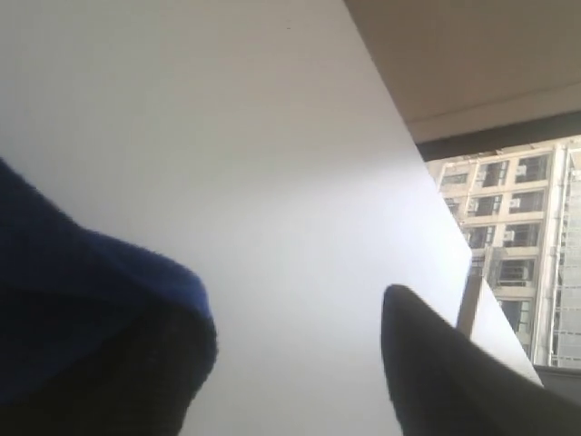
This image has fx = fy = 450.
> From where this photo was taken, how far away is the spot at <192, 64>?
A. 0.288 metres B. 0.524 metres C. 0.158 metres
A.
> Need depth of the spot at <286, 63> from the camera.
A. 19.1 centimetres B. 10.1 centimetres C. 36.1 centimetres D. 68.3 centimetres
C.
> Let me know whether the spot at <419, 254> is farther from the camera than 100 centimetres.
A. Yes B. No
B.
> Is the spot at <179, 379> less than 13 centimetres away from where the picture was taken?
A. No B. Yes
B.
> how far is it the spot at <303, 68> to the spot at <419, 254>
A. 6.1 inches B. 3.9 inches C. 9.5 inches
C.
